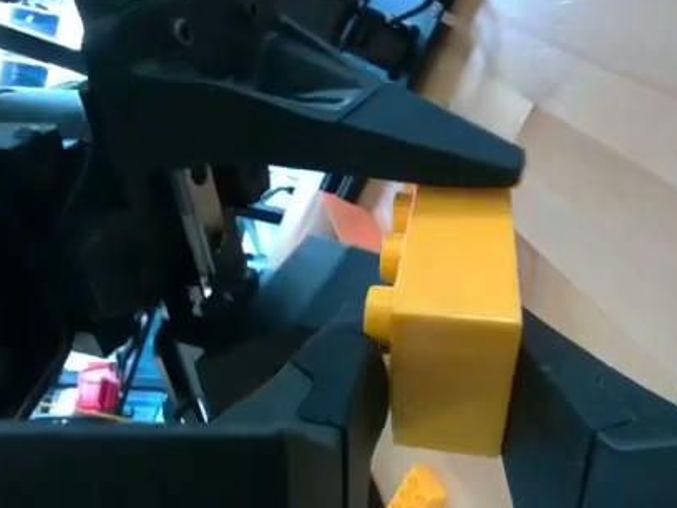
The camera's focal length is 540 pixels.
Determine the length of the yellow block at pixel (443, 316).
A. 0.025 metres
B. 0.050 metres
B
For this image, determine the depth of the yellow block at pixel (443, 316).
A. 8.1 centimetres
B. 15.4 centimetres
A
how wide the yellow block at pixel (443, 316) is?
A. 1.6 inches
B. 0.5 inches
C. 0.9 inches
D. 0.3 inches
C
